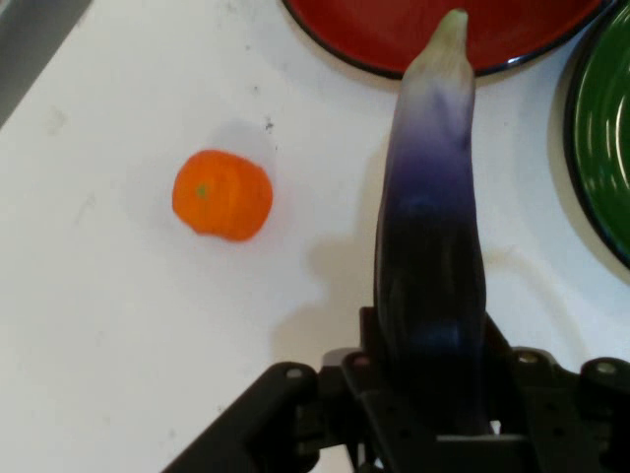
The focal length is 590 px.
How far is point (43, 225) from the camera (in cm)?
47.0
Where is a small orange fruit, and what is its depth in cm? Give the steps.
Pixel: (223, 194)
Edges: (174, 183), (271, 206)
Apparent size = sqrt((271 - 174)**2 + (206 - 183)**2) = 100 px
Real size ~ 6.7 cm
Depth = focal length * real size / apparent size = 590 * 6.7 / 100 = 39.5 cm
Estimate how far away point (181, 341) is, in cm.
42.9
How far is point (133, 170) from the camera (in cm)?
45.4
